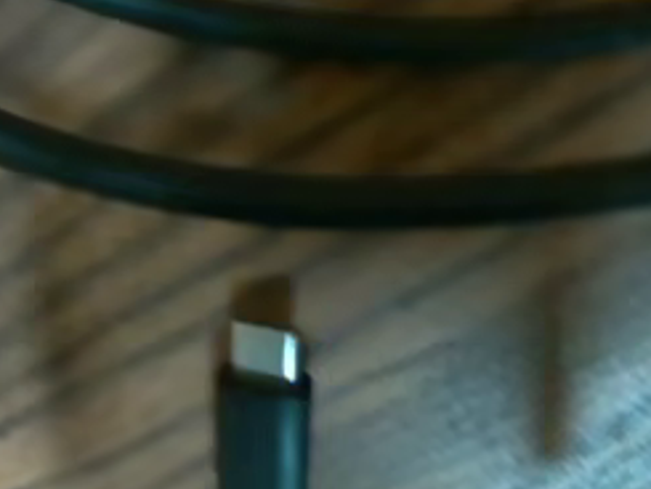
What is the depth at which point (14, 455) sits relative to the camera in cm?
11.7

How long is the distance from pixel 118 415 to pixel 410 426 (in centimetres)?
3.8

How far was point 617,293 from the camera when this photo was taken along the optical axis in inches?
3.98

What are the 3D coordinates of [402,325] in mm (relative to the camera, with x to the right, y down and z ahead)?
(10, 10, 105)

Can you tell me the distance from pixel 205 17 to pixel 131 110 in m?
0.014

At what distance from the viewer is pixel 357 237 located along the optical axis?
0.333ft

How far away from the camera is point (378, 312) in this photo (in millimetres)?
105

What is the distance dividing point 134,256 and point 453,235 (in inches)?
1.50

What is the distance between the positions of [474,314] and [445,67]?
0.030 m

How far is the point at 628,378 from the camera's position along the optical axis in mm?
105

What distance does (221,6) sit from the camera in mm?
92

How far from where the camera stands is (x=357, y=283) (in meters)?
0.104

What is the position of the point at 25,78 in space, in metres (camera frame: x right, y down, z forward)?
(-0.033, -0.018, 0.098)

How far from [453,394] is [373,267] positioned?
2.0cm

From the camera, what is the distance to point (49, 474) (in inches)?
4.62

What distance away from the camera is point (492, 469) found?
0.111 meters

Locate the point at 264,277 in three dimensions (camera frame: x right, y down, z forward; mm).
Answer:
(-7, 4, 104)

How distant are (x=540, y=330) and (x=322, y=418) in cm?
3.0
